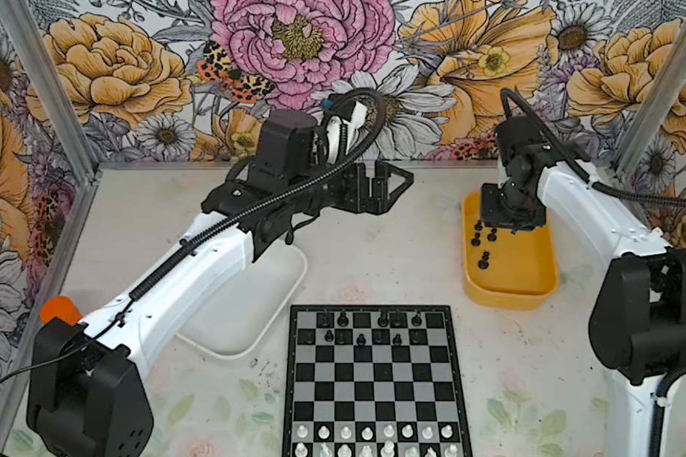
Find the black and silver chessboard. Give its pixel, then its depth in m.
(371, 391), 0.894 m
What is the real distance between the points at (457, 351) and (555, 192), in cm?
36.1
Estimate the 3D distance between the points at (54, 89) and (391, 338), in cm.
80.6
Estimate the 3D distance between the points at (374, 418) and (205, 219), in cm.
46.1
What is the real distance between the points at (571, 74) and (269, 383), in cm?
82.5
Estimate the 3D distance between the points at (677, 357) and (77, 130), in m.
1.14
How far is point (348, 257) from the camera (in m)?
1.09
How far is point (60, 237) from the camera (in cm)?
118.6
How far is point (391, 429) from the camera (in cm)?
84.5
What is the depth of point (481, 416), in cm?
88.8
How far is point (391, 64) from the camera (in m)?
1.10
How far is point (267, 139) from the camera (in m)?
0.62
